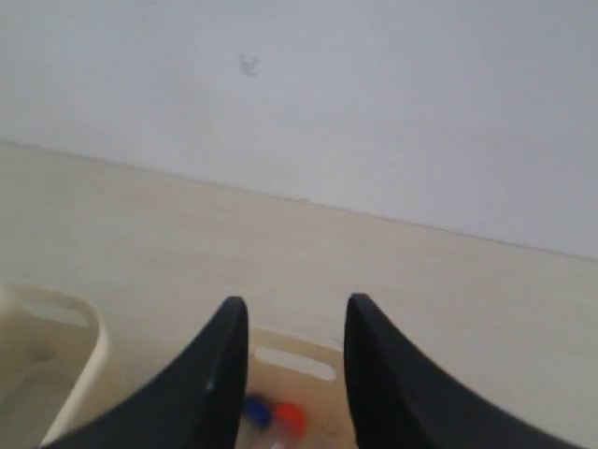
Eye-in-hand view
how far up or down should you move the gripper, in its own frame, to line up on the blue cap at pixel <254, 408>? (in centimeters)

down 29.3

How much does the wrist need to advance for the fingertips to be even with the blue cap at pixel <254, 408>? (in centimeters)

27.5

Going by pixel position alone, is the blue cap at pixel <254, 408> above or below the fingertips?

below

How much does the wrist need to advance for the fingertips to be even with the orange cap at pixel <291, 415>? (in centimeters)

27.3

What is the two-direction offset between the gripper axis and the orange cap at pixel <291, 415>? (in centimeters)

left 0.3, down 30.1

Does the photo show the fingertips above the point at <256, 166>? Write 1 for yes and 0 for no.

0

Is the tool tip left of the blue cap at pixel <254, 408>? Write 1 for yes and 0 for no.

0

